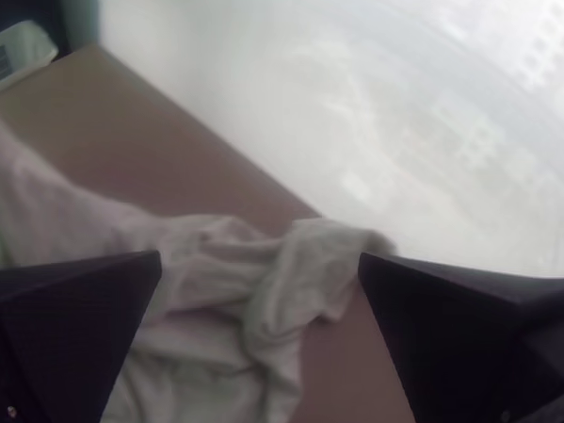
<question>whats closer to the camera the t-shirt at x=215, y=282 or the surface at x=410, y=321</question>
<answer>The surface at x=410, y=321 sits closer.</answer>
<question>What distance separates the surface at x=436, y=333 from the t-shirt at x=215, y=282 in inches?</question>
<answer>Roughly 11.4 in.</answer>
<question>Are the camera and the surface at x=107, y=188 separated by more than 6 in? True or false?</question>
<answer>True</answer>
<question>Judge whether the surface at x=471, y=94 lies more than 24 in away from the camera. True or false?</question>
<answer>False</answer>
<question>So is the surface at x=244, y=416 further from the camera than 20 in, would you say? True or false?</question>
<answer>False</answer>
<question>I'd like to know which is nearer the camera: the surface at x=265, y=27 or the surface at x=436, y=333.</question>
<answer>The surface at x=436, y=333 is closer.</answer>
